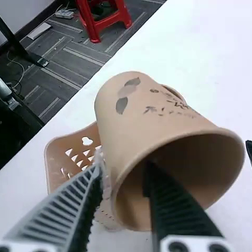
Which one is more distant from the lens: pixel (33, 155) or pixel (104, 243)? pixel (33, 155)
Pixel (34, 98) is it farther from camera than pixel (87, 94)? yes
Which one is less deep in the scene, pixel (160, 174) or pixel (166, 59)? pixel (160, 174)
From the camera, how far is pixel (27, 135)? 28 inches
